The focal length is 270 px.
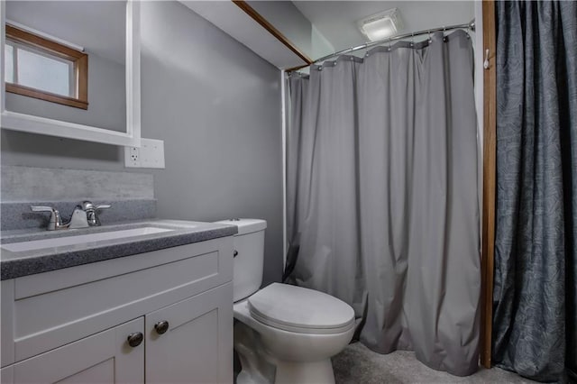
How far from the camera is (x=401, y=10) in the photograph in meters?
2.05

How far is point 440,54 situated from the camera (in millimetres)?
1561

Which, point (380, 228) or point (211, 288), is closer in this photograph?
point (211, 288)

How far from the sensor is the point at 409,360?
158cm

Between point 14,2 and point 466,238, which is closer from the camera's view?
point 14,2

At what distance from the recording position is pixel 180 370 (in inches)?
32.3

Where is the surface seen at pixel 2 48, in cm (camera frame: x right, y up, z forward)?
(-88, 44, 84)

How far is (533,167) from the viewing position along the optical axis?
1420mm

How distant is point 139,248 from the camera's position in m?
0.71

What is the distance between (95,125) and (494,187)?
75.5 inches

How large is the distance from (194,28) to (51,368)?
153 centimetres

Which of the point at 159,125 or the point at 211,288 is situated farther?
the point at 159,125

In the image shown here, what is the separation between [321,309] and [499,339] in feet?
3.41

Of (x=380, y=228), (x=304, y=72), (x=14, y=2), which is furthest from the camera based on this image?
(x=304, y=72)

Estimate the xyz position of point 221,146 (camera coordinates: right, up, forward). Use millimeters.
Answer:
(-395, 268, 1612)

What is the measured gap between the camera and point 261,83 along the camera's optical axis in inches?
76.4

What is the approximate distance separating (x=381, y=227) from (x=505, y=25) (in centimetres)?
128

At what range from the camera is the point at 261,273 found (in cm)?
157

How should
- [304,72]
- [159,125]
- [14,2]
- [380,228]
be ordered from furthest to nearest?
[304,72] → [380,228] → [159,125] → [14,2]

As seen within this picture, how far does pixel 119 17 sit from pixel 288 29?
116 cm

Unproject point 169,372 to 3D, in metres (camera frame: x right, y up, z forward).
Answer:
(-0.34, -0.52, 0.79)

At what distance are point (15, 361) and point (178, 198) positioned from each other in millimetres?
907

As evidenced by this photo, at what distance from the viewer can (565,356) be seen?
1375 mm
